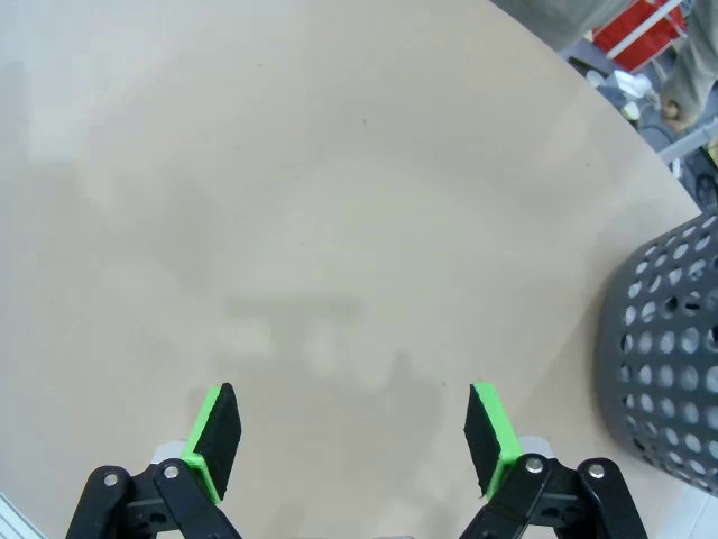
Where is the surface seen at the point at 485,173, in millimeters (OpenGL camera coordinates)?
(91, 77, -278)

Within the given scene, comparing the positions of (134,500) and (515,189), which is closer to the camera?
(134,500)

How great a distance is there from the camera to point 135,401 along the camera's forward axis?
0.711 ft

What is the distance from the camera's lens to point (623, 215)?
0.988 feet

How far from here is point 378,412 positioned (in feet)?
0.797

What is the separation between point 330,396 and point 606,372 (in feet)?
0.643

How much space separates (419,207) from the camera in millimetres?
265

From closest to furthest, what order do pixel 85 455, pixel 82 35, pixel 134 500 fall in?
pixel 134 500 < pixel 85 455 < pixel 82 35

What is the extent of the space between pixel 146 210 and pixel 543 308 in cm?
27.8

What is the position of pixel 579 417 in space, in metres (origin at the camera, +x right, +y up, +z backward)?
(0.169, -0.104, -0.269)

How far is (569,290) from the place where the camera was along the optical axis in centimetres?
28.0

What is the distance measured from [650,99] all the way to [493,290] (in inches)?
79.88

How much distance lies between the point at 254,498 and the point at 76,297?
16.9cm

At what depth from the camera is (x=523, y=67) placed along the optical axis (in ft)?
0.988

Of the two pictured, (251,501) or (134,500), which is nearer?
(134,500)

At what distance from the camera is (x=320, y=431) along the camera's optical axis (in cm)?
23.5

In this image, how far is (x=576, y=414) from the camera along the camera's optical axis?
0.882 feet

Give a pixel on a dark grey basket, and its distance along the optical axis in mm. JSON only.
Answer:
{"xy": [662, 358], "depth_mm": 195}
